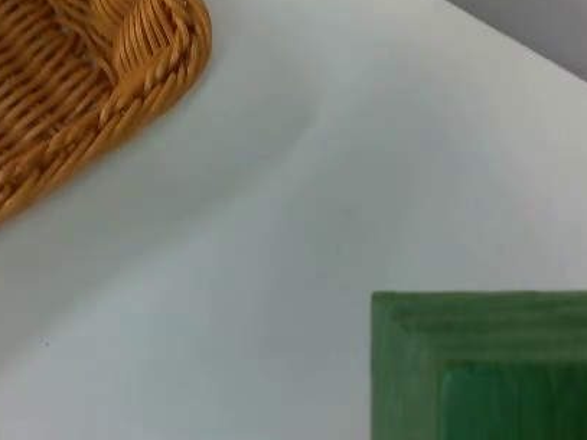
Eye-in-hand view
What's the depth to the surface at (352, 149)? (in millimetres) About 386 mm.
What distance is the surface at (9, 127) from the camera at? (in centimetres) About 35.1 cm.
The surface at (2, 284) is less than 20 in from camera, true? Yes.
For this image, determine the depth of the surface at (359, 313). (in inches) About 14.2 in.
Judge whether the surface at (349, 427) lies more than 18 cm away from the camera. Yes.
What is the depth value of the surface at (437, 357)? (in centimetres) About 8.5 cm.
